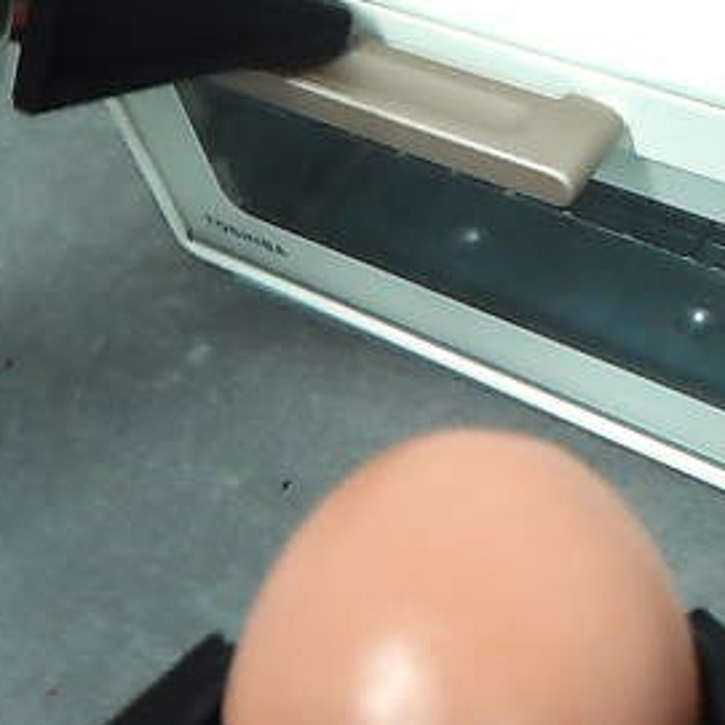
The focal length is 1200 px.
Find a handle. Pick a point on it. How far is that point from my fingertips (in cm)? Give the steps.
Where the fingertips would meet: at (461, 662), depth: about 12.3 cm
Handle: at (528, 143), depth: about 29.1 cm
Ahead = object depth - fingertip depth = 29.1 - 12.3 = 16.8 cm
Right of the fingertips: about 1.7 cm
Down from the fingertips: about -8.5 cm
Total distance = sqrt(ahead^2 + right^2 + down^2) = sqrt(16.8^2 + 1.7^2 + (-8.5)^2) = 18.9 cm
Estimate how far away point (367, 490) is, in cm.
10.7
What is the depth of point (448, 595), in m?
0.10
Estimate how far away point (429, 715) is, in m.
0.09
